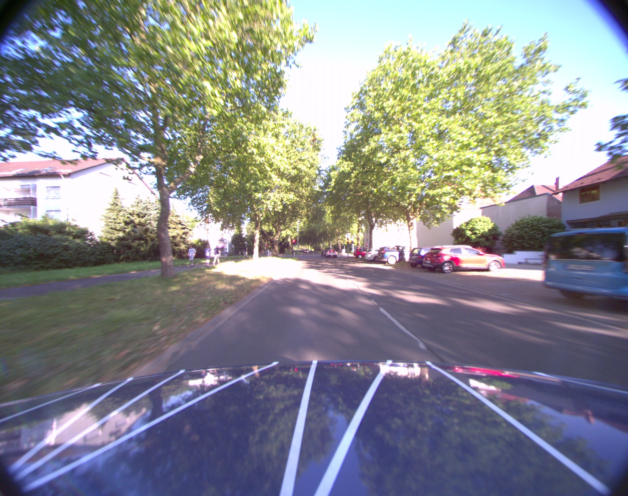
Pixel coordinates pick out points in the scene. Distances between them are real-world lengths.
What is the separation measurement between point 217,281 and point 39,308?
545 cm

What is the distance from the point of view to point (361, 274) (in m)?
13.8

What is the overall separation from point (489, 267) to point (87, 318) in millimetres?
16066

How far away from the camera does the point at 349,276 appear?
12.8 meters

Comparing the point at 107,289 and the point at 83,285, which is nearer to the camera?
the point at 107,289

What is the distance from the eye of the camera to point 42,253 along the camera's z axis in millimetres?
16605

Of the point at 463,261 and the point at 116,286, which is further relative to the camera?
the point at 463,261

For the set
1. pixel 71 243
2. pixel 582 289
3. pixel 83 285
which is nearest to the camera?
pixel 582 289

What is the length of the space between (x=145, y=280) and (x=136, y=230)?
23.0 metres

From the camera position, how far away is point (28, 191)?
26891 mm

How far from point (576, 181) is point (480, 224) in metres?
7.17

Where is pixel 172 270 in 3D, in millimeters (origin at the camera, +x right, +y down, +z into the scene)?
(-6323, 867, 9739)

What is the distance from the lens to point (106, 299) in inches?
259

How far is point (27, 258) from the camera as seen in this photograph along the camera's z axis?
53.5ft

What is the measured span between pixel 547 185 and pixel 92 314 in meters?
59.0

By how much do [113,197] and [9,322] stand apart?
27.8m

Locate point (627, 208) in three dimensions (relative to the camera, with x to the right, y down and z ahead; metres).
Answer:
(20.86, -2.81, 14.73)

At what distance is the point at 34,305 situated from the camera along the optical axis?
223 inches

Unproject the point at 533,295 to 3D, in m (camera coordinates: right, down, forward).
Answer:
(7.05, 1.44, 7.12)

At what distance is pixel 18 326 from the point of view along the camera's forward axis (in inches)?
167

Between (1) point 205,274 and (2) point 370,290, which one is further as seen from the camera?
(1) point 205,274

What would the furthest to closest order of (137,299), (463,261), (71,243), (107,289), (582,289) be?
(71,243) → (463,261) → (107,289) → (137,299) → (582,289)

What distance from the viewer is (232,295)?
741 centimetres
